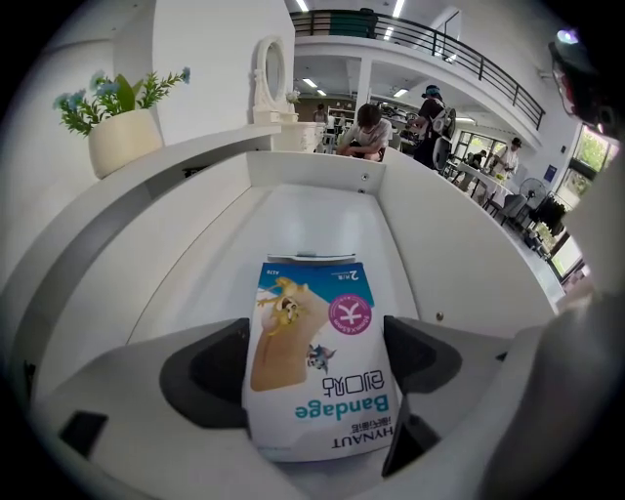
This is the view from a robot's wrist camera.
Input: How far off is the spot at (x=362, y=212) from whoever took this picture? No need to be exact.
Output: 24 centimetres
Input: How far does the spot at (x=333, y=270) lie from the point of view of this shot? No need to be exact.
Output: 11 centimetres
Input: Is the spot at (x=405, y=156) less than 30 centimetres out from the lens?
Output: yep
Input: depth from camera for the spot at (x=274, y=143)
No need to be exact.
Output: 91 centimetres
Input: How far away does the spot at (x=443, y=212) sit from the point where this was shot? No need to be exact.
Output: 11 centimetres
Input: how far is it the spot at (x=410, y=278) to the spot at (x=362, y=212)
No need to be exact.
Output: 13 centimetres
